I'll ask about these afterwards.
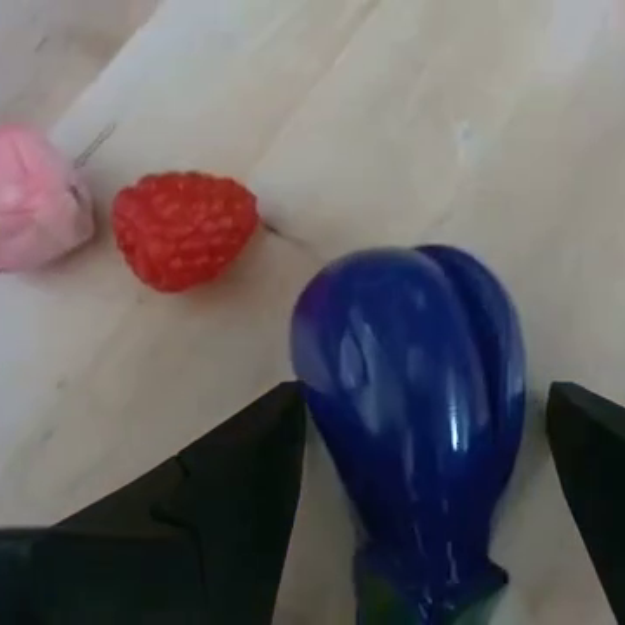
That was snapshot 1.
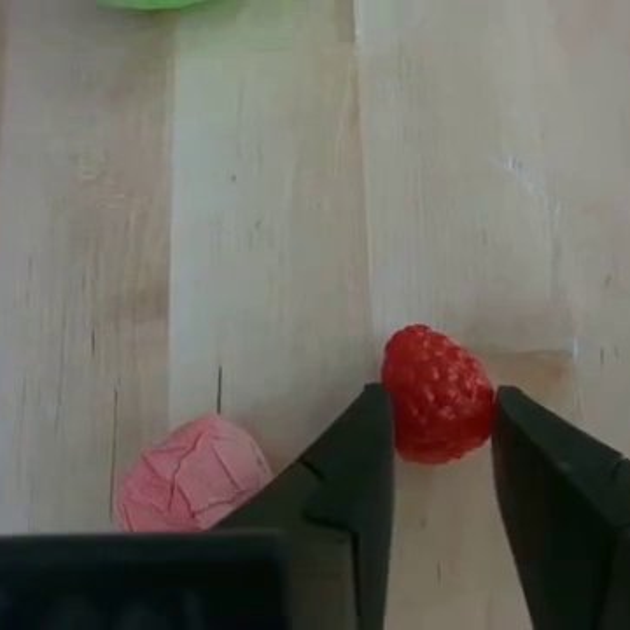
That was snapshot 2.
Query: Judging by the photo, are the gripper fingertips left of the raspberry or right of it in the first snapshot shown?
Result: Right
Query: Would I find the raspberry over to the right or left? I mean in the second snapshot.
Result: Right
